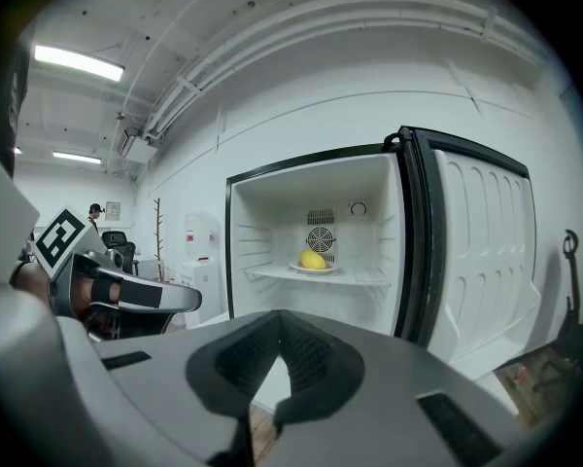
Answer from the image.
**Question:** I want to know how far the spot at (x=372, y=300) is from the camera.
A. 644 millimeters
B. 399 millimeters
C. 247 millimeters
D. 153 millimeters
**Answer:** B

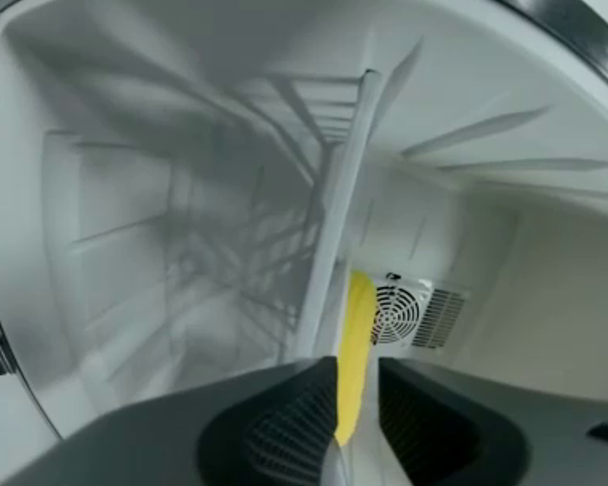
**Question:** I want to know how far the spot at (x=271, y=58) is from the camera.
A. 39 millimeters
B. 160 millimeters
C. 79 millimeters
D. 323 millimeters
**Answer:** C

